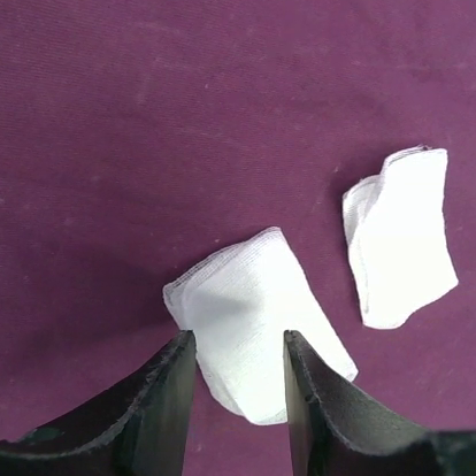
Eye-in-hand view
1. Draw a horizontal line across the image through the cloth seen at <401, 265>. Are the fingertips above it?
No.
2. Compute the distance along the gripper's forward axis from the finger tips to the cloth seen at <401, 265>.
About 41 millimeters.
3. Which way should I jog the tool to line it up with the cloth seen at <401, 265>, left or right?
Right.
